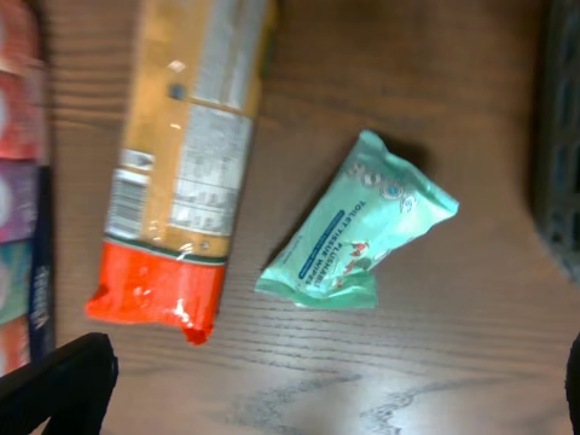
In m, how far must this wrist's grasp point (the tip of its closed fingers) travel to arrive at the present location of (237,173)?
0.186

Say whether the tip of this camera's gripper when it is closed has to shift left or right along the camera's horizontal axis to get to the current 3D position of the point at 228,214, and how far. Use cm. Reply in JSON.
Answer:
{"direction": "left", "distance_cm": 4.4}

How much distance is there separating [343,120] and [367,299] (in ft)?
0.406

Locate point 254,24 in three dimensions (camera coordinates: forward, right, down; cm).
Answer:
(24.8, -2.2, -12.2)

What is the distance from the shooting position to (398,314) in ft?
0.935

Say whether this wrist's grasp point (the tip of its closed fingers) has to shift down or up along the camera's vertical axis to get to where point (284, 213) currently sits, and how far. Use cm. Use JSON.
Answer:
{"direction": "up", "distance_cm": 3.7}

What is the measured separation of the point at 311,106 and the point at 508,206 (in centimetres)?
15.5

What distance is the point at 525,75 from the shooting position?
26.0cm

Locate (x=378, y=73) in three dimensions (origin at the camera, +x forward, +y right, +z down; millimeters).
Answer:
(269, 62, -100)

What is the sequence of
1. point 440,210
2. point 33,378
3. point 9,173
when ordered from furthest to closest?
point 9,173 > point 440,210 > point 33,378

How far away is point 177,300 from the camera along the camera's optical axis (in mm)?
267

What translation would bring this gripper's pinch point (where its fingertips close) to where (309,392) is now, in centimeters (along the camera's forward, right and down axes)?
(20.2, 1.3, 9.9)

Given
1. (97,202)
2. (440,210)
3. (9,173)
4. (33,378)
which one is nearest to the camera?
(33,378)

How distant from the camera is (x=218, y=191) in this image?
260mm

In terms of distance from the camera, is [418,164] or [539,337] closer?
[539,337]

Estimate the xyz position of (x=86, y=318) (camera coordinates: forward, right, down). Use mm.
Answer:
(309, -158, 78)

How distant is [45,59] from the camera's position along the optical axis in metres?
0.289

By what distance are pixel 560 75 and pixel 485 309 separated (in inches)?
6.35

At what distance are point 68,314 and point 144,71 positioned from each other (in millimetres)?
195

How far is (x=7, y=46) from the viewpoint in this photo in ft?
0.820

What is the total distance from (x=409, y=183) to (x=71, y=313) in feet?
0.887

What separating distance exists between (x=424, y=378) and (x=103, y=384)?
0.840 feet

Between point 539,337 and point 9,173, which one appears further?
point 9,173

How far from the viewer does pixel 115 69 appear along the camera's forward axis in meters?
0.287

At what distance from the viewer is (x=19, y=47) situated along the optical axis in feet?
0.854

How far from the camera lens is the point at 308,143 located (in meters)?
0.279
